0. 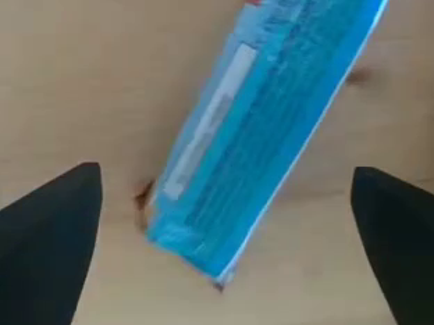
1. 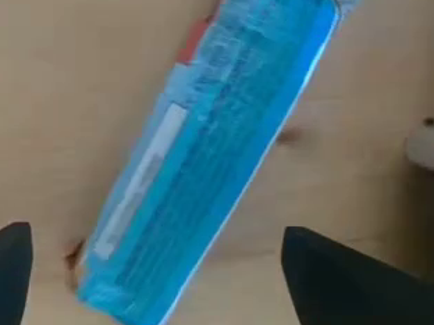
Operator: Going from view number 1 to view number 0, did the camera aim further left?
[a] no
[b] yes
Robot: [b]
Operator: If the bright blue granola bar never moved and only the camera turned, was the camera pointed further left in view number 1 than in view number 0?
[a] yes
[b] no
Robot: [b]
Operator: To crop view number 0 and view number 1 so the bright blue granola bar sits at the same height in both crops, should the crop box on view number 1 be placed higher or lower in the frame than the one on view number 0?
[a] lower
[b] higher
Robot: [a]
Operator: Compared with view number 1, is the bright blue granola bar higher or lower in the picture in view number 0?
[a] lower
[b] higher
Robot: [b]
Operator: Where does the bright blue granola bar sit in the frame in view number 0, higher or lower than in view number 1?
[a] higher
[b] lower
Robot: [a]
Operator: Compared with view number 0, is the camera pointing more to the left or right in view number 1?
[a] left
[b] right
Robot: [b]
